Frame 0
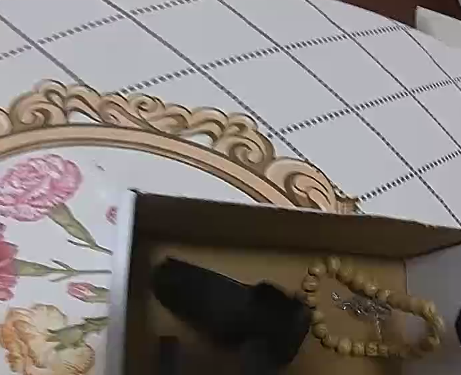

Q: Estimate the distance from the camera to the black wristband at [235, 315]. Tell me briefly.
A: Close to 168 millimeters.
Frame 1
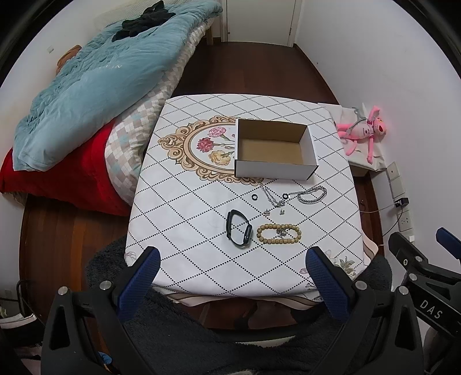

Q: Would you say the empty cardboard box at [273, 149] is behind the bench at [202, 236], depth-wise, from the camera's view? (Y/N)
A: Y
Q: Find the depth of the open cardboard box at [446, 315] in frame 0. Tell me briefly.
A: About 197 millimeters from the camera.
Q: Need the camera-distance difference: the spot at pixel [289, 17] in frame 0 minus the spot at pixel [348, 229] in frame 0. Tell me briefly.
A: Something like 99 millimeters.
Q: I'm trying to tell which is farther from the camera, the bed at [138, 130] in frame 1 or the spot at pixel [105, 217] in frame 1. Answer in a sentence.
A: The spot at pixel [105, 217] in frame 1 is deeper.
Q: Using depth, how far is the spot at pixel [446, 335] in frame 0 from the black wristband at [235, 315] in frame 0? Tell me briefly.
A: roughly 123 millimeters
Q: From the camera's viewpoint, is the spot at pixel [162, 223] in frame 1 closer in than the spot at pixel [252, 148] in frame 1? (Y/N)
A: Y
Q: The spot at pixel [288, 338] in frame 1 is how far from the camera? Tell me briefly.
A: 279 millimeters, roughly.
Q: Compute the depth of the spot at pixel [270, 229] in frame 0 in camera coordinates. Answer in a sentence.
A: It's about 186 millimeters away.
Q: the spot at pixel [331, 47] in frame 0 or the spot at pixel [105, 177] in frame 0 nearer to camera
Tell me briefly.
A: Going with the spot at pixel [105, 177] in frame 0.
